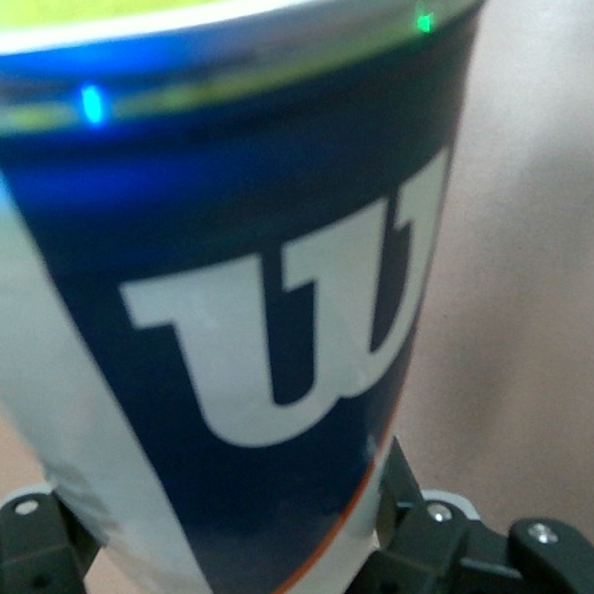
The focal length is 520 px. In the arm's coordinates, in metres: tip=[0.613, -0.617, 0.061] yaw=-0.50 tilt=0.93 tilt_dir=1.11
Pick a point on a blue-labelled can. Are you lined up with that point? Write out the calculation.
Blue-labelled can: pixel (237, 313)
Spot straight below the gripper: (264, 547)
Offset right in the picture ≈ 0.012 m (measured in the arm's xy plane; from this camera angle, the point appears left of the landing spot)
Offset up in the picture ≈ -0.038 m (measured in the arm's xy plane; from this camera angle, the point appears above the landing spot)
Picture right, in the arm's axes = (cos(yaw), sin(yaw)) = (cos(-0.50), sin(-0.50)) = (0.878, -0.479)
Picture up, in the arm's axes = (-sin(yaw), cos(yaw)) = (0.479, 0.878)
Move = offset right × picture right + offset up × picture up = 0.012 × (0.878, -0.479) + (-0.038) × (0.479, 0.878) = (-0.008, -0.039) m
Goal = tip + move = (0.613, -0.617) + (-0.008, -0.039) = (0.605, -0.656) m
Length of the move = √((-0.008)² + (-0.039)²) = 0.040 m
Lined up (within 0.02 m)? 0.040 ≥ 0.02, so no
